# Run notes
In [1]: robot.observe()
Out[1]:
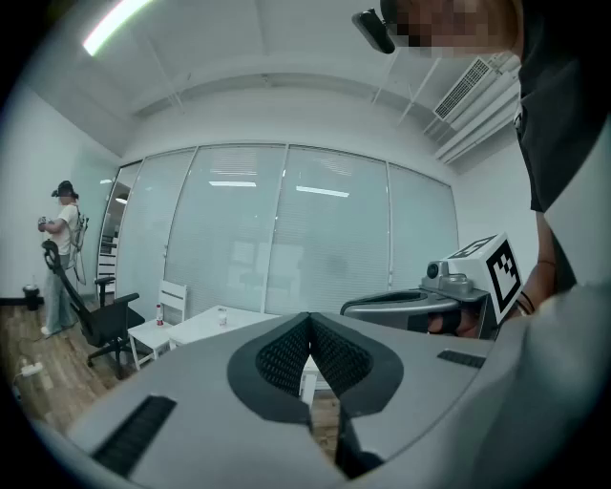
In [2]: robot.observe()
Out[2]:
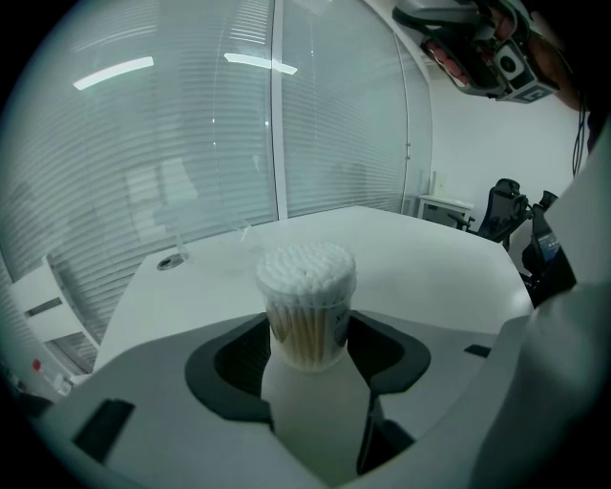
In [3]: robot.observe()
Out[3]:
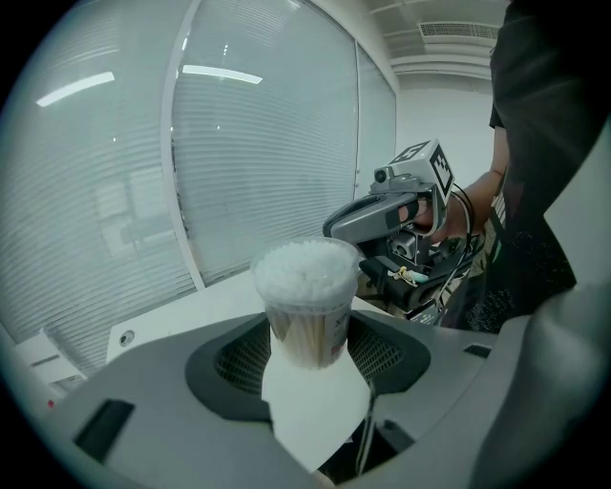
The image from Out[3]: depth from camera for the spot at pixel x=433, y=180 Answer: ~0.12 m
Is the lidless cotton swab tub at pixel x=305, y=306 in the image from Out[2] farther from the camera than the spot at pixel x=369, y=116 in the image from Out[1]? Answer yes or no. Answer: no
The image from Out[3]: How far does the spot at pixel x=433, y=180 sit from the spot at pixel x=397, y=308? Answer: ~1.26 m
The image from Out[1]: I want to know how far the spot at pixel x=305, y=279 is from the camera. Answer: ~1.14 m
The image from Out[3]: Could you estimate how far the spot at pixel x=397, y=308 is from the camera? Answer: ~1.03 m
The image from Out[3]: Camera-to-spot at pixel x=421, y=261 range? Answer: ~0.17 m
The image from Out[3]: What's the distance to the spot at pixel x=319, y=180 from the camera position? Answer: ~0.74 m
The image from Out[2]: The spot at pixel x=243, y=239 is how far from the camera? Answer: ~0.32 m
